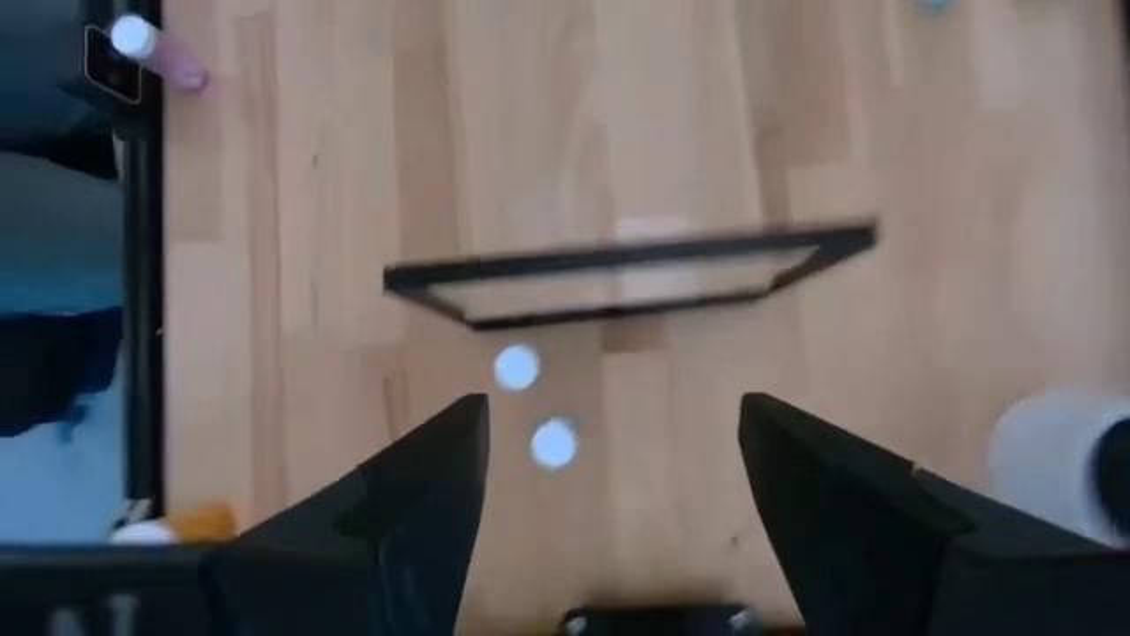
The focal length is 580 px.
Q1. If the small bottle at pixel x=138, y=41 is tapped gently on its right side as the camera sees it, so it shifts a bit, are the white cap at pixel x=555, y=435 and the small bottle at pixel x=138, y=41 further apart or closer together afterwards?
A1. Further apart

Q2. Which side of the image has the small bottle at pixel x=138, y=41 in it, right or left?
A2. Left

